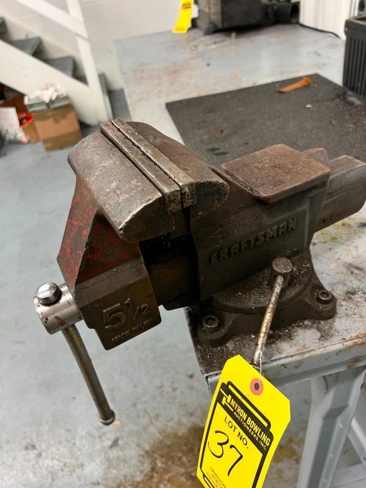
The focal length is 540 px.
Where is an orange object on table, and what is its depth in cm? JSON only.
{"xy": [295, 85], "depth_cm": 140.0}
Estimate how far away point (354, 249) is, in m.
0.94
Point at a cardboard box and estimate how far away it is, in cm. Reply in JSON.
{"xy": [57, 127], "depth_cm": 234.7}
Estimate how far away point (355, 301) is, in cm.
86.9
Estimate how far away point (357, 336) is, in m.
0.83
